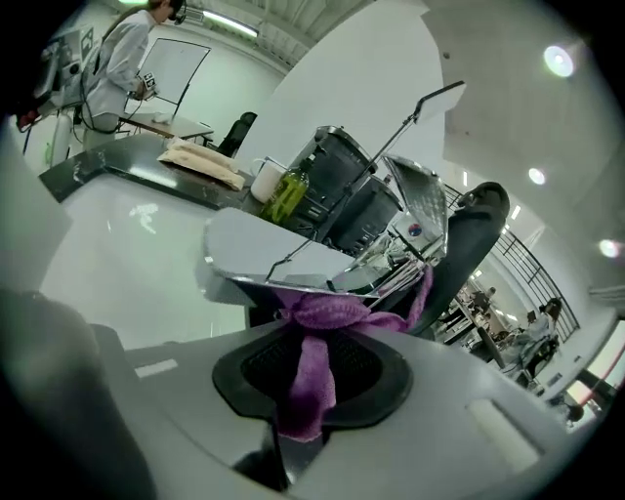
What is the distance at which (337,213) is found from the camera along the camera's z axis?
4.377 ft

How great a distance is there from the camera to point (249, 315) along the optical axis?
153mm

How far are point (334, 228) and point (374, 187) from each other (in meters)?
0.66

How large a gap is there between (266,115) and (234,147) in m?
1.38

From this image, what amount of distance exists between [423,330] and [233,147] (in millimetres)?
2412

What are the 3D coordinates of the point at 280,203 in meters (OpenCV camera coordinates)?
(-0.067, -0.085, 0.285)

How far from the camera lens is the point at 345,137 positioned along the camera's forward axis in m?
0.88

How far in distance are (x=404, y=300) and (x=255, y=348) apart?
26.96 inches

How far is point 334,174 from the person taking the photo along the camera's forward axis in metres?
1.07

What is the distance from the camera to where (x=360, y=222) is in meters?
1.64

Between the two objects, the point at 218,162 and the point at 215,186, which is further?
the point at 218,162

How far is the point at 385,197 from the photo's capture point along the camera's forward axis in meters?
1.52

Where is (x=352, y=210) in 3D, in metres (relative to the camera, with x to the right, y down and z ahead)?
(0.433, -0.409, 1.650)

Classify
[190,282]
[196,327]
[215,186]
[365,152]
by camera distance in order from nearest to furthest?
[196,327], [190,282], [215,186], [365,152]

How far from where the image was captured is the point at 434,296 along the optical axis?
0.44 meters

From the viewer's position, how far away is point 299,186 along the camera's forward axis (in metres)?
0.27

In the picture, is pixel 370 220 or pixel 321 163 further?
pixel 370 220

